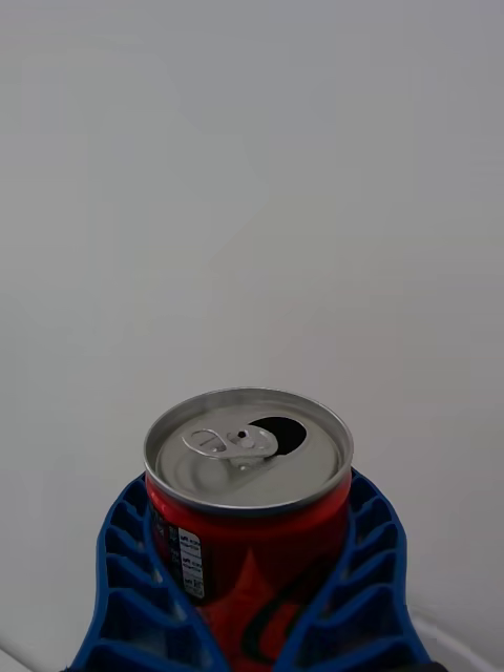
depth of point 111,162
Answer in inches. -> Somewhere near 10.6 in.
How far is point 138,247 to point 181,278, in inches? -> Estimated: 1.5 in.
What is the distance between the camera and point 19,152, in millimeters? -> Approximately 313 mm.
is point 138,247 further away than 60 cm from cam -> nope
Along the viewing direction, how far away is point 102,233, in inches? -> I'd say 11.2 in.
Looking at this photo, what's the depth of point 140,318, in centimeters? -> Approximately 28.5 cm.
